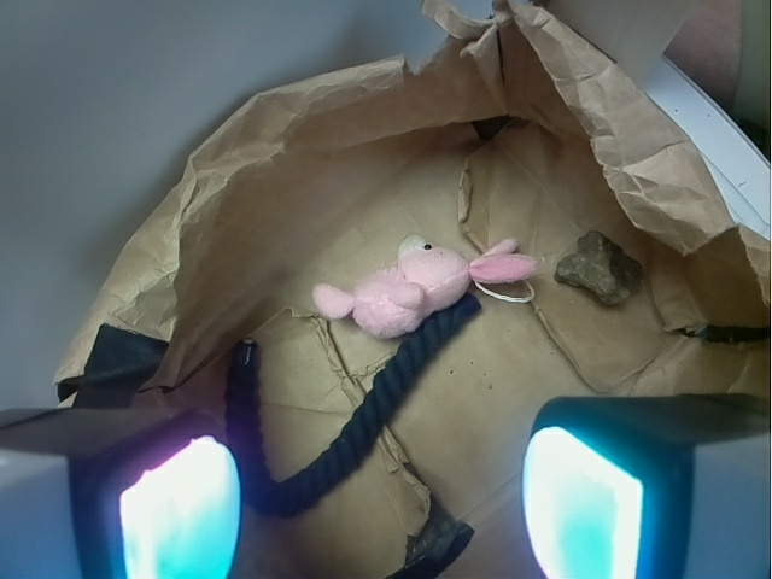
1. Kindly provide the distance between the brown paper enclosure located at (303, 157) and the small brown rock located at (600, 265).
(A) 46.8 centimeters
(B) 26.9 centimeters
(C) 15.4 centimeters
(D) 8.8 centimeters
C
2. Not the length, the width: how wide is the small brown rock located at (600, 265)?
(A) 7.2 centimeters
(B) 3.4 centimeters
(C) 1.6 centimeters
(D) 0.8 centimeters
B
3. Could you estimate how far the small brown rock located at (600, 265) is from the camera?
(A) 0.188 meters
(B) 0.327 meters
A
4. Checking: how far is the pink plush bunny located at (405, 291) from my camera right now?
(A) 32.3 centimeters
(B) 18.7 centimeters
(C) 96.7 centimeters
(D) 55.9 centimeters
B
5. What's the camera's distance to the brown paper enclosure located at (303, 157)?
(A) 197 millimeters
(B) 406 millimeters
A
